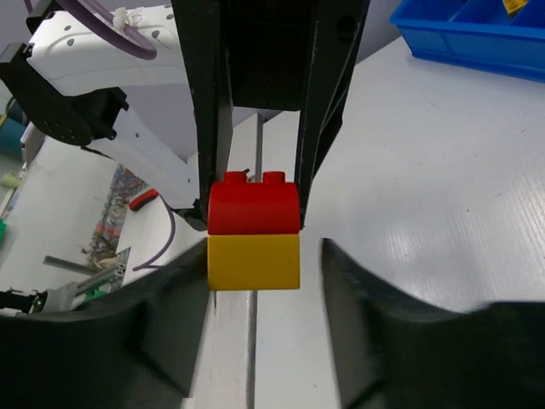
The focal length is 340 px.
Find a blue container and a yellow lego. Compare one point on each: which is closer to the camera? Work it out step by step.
Blue container: at (12, 129), depth: about 220.7 cm
Yellow lego: at (254, 262), depth: about 11.4 cm
Comparison: 11.4 < 220.7
Closer: yellow lego
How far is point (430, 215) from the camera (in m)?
0.431
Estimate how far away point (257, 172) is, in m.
0.720
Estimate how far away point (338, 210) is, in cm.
53.4
